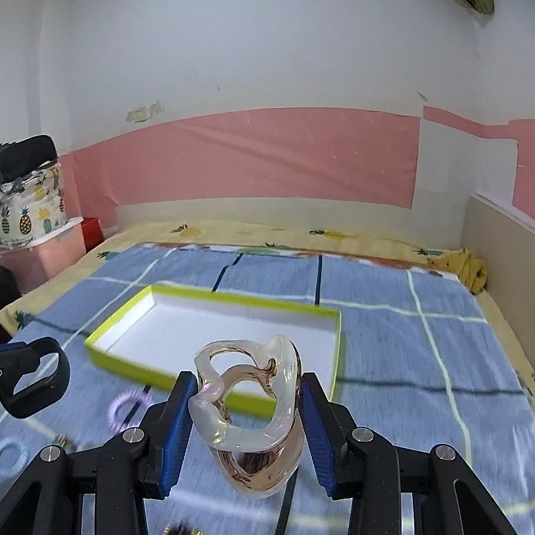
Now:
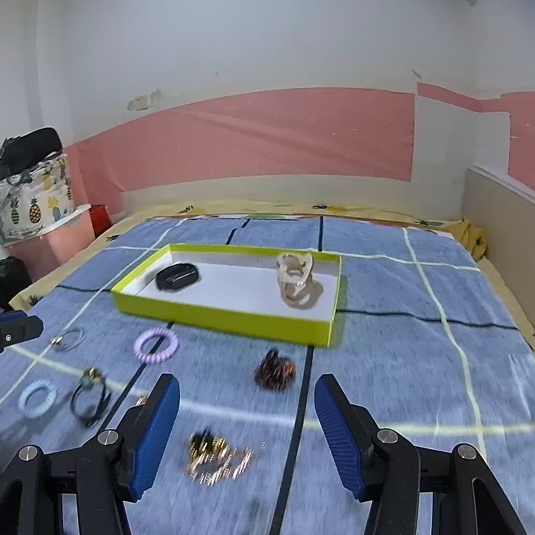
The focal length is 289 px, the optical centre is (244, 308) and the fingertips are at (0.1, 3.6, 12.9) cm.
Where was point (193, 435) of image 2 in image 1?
[168, 527]
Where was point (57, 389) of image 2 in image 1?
[28, 450]
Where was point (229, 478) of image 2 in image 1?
out of view
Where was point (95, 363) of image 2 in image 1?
[68, 424]
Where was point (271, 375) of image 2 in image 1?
[255, 463]
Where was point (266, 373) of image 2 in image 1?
[250, 461]
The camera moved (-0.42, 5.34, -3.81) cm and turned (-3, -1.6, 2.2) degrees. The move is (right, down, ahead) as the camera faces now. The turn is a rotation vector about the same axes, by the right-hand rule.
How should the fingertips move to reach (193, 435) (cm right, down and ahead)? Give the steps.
In image 1: (168, 527)
Lens distortion: too large to triangulate
Depth ≈ 20.6 cm
Right of the camera ≈ -4.0 cm
Down from the camera ≈ 9.9 cm
Offset = (right, down, depth) − fingertips = (-4.0, 9.9, 20.6) − (0.1, 3.6, 12.9) = (-4.1, 6.3, 7.7) cm
Between the fingers? no
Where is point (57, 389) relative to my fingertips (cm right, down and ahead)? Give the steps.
In image 1: (28, 450)
Lens distortion: too large to triangulate
Depth ≈ 25.7 cm
Right of the camera ≈ -20.5 cm
Down from the camera ≈ 8.8 cm
Offset = (right, down, depth) − fingertips = (-20.5, 8.8, 25.7) − (0.1, 3.6, 12.9) = (-20.6, 5.2, 12.8) cm
Between the fingers? no
